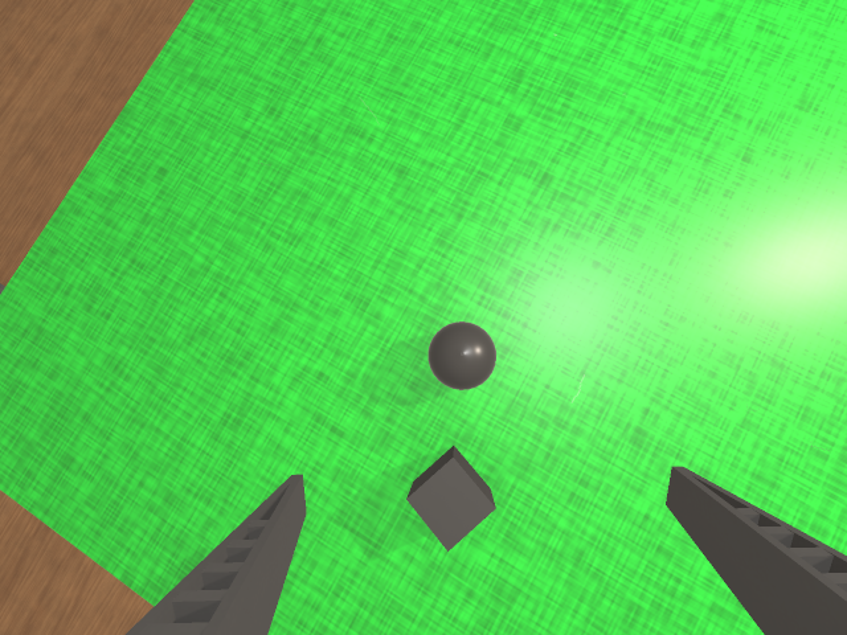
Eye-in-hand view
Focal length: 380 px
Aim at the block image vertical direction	down
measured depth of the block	0.200 m
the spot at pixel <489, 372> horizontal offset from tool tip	right: 0.021 m
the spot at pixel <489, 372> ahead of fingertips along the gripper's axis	0.107 m
